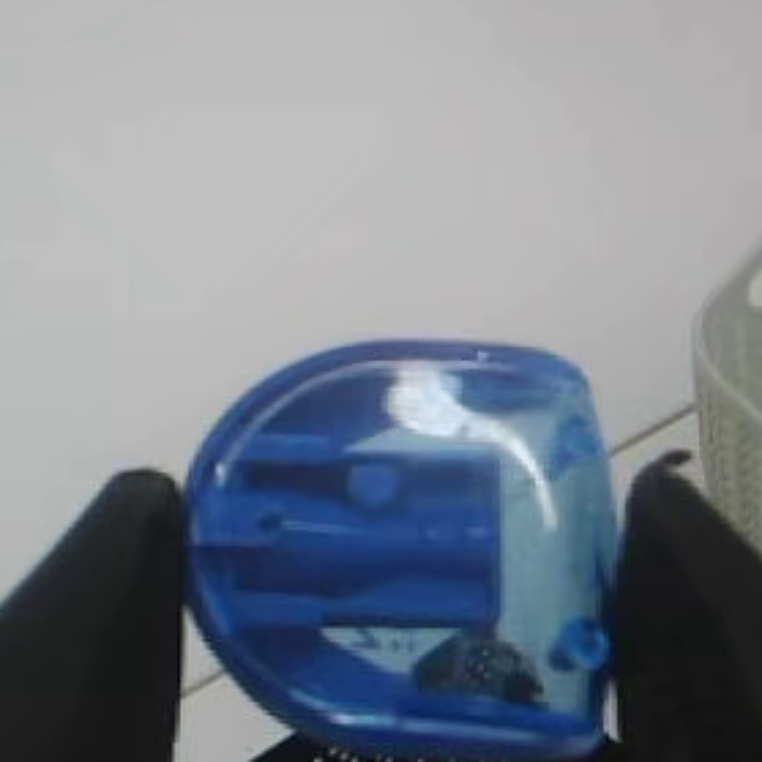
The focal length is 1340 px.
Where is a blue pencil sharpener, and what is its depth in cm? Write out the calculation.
Location: (402, 523)
Edge pixels: (389, 755), (410, 343)
Apparent size = √((410 - 389)² + (755 - 343)²) = 413 px
Actual size ≈ 3.8 cm
Depth = focal length · actual size / apparent size = 1340 · 3.8 / 413 = 12.3 cm
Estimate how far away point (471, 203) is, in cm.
53.7
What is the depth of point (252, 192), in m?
0.56
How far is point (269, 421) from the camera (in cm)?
12.9
